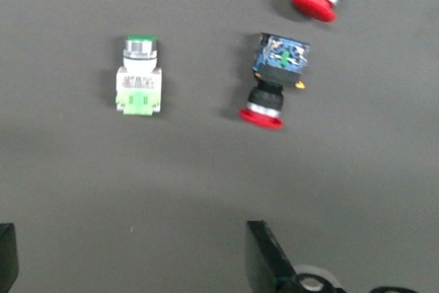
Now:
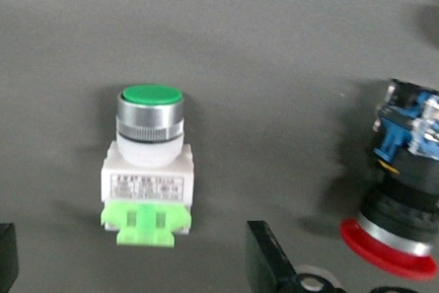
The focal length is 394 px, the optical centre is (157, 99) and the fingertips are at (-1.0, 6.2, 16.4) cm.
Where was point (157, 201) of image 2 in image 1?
[143, 90]
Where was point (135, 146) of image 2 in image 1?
[133, 61]
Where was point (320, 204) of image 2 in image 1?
[229, 100]
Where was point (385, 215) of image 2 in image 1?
[258, 98]
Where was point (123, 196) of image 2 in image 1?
[127, 87]
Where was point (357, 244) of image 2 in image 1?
[245, 115]
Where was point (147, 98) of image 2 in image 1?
[139, 38]
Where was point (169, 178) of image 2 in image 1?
[150, 78]
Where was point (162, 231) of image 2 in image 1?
[146, 106]
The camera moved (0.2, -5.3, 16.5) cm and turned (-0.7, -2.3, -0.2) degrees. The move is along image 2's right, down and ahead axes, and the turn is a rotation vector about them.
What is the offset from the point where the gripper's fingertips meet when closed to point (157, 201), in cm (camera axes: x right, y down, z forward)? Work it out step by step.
Match in image 1: (143, 90)
Lens distortion: small
Corrected for the turn = (143, 90) rotated by (0.7, 2.3, 0.2) degrees = (159, 85)
Parallax in y = 85 - 201 = -116 px
Pixels from centre = 85 - 99 = -14 px
Depth = (focal length * move down - pixels from centre * move ahead) / parallax = (394 * (-5.3) - (-14) * 16.5) / (-116) = (-2088.2 - (-231)) / (-116) = -1857.2 / (-116) = 16.0 cm
Right of the camera = (x - centre x) * depth / focal length = (157 - 157) * 16.0 / 394 = 0.0 cm
Down from the camera = (y - centre y) * depth / focal length = (201 - 99) * 16.0 / 394 = 4.1 cm
From the fingertips = (right, down, depth) - fingertips = (0.0, 4.1, 16.0) - (-1.0, 6.2, 16.4) = (1.0, -2.1, -0.4) cm
Is that point where the fingertips would close? no
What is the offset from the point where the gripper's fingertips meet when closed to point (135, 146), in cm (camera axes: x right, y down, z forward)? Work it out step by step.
Match in image 1: (133, 61)
Lens distortion: small
Corrected for the turn = (133, 61) rotated by (0.7, 2.3, 0.2) degrees = (149, 56)
Parallax in y = 56 - 146 = -90 px
Pixels from centre = 56 - 99 = -43 px
Depth = (focal length * move down - pixels from centre * move ahead) / parallax = (394 * (-5.3) - (-43) * 16.5) / (-90) = (-2088.2 - (-709.5)) / (-90) = -1378.7 / (-90) = 15.3 cm
Right of the camera = (x - centre x) * depth / focal length = (135 - 157) * 15.3 / 394 = -0.9 cm
Down from the camera = (y - centre y) * depth / focal length = (146 - 99) * 15.3 / 394 = 1.8 cm
From the fingertips = (right, down, depth) - fingertips = (-0.9, 1.8, 15.3) - (-1.0, 6.2, 16.4) = (0.1, -4.4, -1.1) cm
Is that point where the fingertips would close? no
